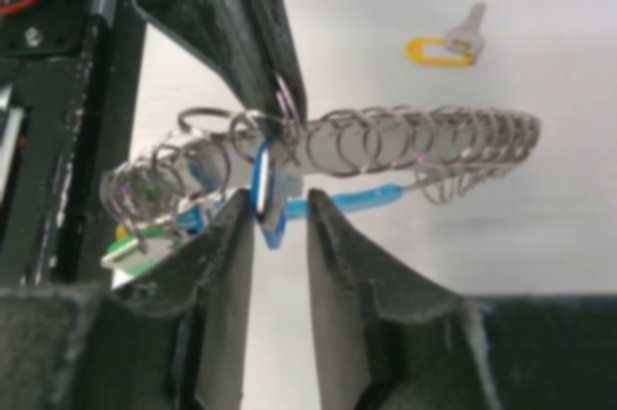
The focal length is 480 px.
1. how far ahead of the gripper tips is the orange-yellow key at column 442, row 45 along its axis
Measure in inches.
7.9 in
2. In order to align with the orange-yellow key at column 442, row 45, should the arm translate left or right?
right
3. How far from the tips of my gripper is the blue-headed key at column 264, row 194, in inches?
0.8 in
